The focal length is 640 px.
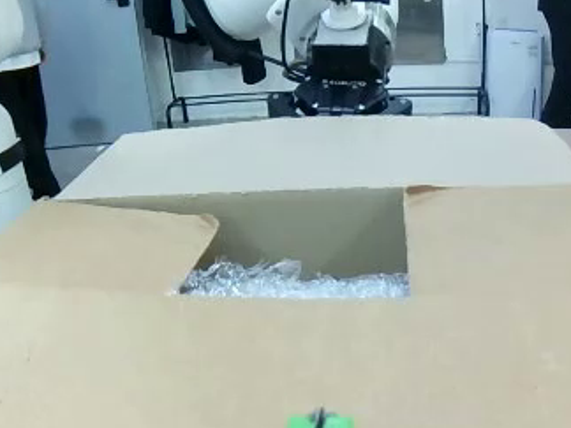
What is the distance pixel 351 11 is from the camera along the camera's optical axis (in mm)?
530

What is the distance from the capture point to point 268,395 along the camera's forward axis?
18.8 centimetres

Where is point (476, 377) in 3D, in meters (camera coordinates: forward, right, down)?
(0.188, 0.061, 0.051)

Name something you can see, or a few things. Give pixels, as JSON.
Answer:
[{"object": "cardboard", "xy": [302, 404]}]

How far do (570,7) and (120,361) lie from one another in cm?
333.1

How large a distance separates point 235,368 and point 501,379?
0.086 meters

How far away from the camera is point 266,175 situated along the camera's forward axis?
387 millimetres

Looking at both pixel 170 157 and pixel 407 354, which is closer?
pixel 407 354

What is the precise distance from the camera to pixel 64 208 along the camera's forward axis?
376 millimetres

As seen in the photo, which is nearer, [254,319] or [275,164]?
[254,319]

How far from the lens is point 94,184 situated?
1.332 ft

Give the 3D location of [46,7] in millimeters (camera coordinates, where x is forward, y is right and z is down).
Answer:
(3705, -1515, -1348)

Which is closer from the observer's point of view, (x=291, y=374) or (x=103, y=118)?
(x=291, y=374)

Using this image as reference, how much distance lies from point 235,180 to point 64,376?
199 millimetres

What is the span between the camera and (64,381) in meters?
0.202

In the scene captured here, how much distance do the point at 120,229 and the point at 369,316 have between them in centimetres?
17.7

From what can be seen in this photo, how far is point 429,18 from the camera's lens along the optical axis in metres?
3.754

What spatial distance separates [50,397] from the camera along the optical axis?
194 millimetres
